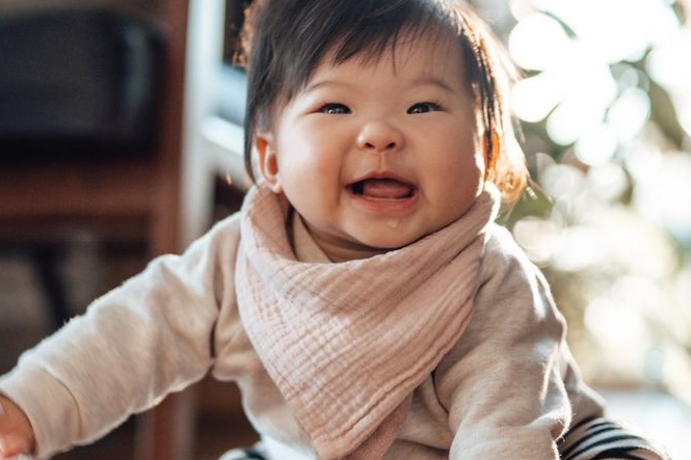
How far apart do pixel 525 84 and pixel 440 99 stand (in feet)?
0.21

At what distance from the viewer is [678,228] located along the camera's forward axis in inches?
56.2

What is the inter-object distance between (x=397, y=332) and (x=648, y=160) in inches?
14.5

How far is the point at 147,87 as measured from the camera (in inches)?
39.9

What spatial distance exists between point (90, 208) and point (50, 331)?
372mm

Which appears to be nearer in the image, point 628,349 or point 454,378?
point 454,378

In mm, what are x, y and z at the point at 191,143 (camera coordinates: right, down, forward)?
(-131, -73, 1025)

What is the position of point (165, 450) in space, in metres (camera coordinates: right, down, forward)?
(-0.15, 0.18, 0.99)

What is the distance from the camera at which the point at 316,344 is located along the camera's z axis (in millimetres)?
649

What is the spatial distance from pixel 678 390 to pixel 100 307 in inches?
22.1

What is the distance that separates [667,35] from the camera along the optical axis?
0.80m

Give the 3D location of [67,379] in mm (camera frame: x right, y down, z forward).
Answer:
(-148, 79, 635)

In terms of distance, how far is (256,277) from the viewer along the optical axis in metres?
0.67

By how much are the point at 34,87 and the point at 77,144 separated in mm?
62

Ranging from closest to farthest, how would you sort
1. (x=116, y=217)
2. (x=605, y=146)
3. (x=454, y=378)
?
(x=454, y=378), (x=605, y=146), (x=116, y=217)

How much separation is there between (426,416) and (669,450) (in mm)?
168

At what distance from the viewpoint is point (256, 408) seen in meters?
0.72

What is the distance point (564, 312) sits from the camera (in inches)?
28.5

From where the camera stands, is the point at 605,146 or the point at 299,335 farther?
the point at 605,146

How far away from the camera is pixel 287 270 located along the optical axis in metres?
0.65

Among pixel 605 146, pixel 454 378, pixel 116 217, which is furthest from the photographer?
pixel 116 217

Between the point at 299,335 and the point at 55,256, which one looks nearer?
the point at 299,335

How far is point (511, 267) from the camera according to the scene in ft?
2.12
